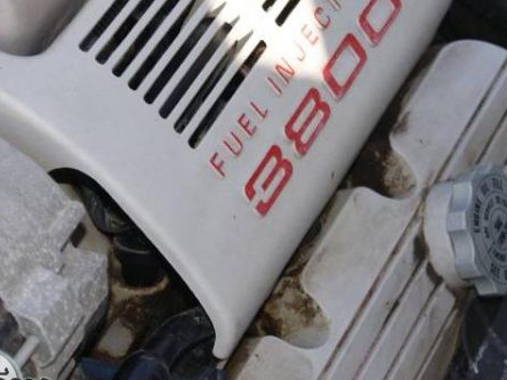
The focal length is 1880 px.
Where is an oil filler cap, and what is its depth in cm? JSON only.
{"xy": [479, 232], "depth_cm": 90.7}
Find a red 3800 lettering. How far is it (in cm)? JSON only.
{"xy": [319, 103], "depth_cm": 88.1}
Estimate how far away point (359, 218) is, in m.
0.912
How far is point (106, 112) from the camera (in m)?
0.814
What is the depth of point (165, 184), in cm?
81.5
